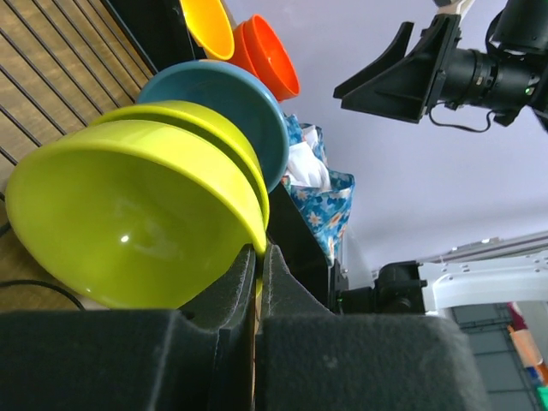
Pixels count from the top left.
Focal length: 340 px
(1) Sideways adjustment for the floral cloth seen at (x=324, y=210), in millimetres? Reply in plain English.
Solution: The lateral shift required before the jaws line up with the floral cloth seen at (x=324, y=210) is 73mm to the right.
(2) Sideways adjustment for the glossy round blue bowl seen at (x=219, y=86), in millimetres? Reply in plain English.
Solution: The lateral shift required before the jaws line up with the glossy round blue bowl seen at (x=219, y=86) is 33mm to the left.
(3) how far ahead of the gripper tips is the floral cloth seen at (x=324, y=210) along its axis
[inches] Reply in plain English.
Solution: Moving straight along its axis, the tool tip reaches the level of the floral cloth seen at (x=324, y=210) after 8.5in.
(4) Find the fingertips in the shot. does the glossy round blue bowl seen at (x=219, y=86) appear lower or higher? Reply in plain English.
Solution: In the shot, the glossy round blue bowl seen at (x=219, y=86) appears higher than the fingertips.
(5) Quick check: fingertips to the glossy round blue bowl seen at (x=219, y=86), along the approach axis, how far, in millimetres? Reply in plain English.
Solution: To be level with the glossy round blue bowl seen at (x=219, y=86), the gripper must still advance 133mm.
